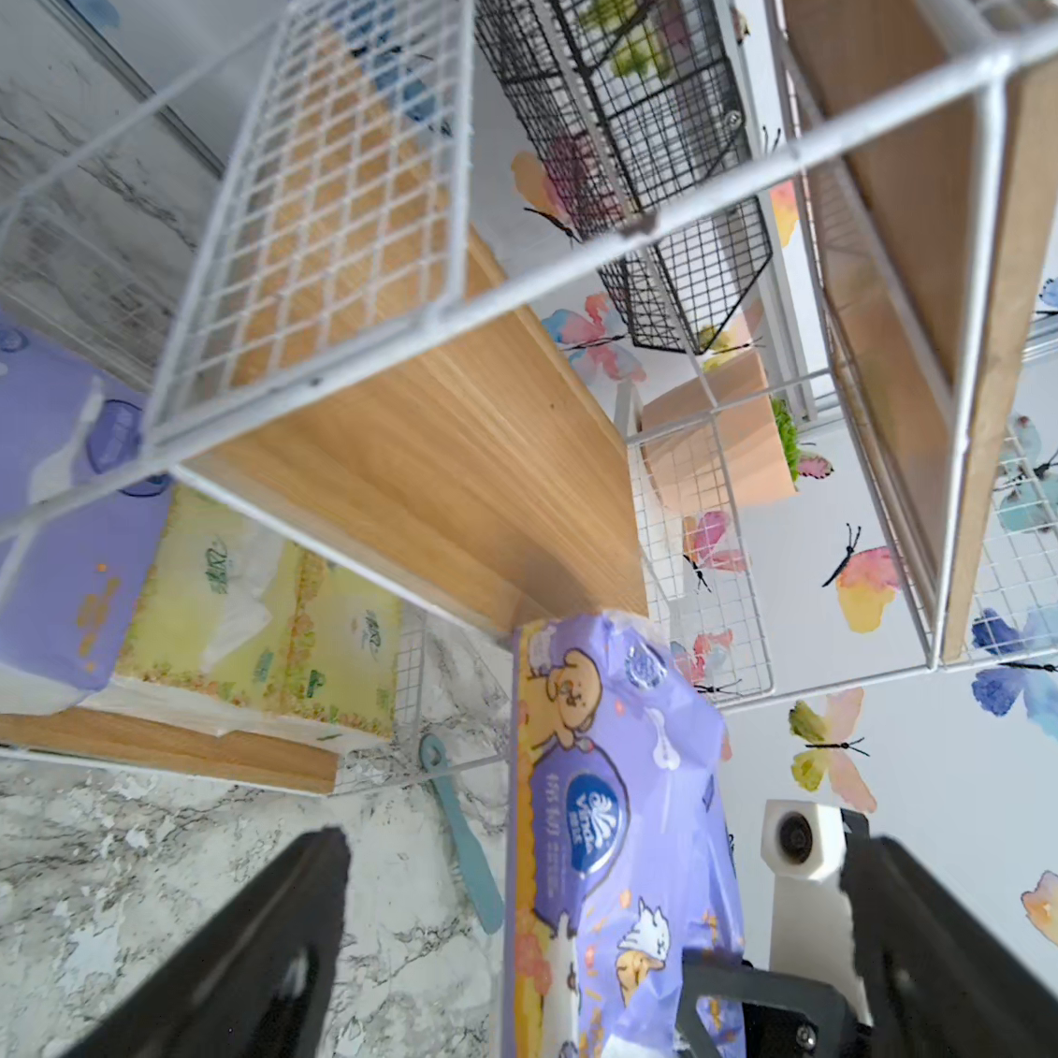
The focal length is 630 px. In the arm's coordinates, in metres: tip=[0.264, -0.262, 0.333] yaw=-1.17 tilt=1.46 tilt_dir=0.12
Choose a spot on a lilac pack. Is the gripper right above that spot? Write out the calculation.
Lilac pack: at (596, 704)
Spot straight below the gripper: left of the picture
Gap right in the picture ≈ 0.064 m
Gap up in the picture ≈ 0.064 m
Picture right, in the arm's axes = (cos(yaw), sin(yaw)) = (cos(-1.17), sin(-1.17)) = (0.390, -0.921)
Picture up, in the arm's axes = (-sin(yaw), cos(yaw)) = (0.921, 0.390)
Move = gap right * picture right + gap up * picture up = 0.064 * (0.390, -0.921) + 0.064 * (0.921, 0.390) = (0.084, -0.034) m
Goal = tip + move = (0.264, -0.262) + (0.084, -0.034) = (0.348, -0.296) m
Length of the move = sqrt(0.084^2 + (-0.034)^2) = 0.091 m
Lined up (within 0.02 m)? 0.091 >= 0.02, so no
